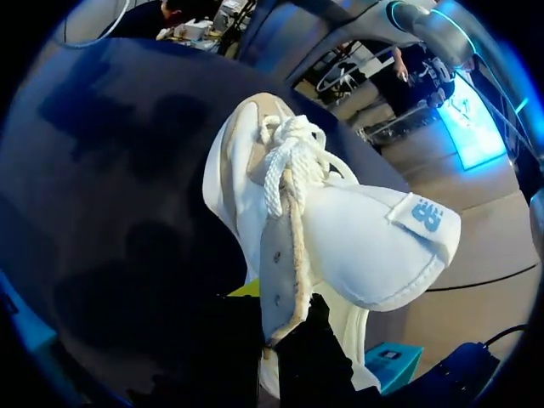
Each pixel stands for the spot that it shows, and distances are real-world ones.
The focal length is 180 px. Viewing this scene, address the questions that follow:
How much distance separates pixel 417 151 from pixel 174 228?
2.417 meters

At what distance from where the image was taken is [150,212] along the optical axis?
0.191 meters

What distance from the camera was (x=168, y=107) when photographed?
23.0 centimetres

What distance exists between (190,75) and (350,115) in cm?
135.1

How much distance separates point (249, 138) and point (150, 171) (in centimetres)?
16.7

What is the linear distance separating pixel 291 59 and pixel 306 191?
2.438 feet

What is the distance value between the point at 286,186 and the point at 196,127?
0.766 ft

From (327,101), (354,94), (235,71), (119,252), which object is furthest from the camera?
(327,101)

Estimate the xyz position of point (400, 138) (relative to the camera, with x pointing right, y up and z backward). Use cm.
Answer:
(173.8, 93.5, -179.6)

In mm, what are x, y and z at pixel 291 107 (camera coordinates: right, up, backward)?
(48, 233, -368)

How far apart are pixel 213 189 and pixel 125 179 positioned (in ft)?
0.521

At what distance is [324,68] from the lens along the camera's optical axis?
69.65 inches

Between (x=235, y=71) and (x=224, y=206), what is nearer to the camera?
(x=224, y=206)

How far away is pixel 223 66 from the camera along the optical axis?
1.014 ft

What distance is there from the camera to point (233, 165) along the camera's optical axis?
0.389 feet

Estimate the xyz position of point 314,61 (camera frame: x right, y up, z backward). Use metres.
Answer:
(0.192, 0.640, -0.574)

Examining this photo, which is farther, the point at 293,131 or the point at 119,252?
the point at 119,252

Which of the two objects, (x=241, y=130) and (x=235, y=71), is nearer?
(x=241, y=130)

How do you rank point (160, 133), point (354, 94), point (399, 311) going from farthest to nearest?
point (354, 94), point (399, 311), point (160, 133)

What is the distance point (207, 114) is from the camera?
0.263 meters

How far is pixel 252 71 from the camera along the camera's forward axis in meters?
0.347

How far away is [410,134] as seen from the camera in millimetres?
1662

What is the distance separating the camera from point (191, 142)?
23.9cm
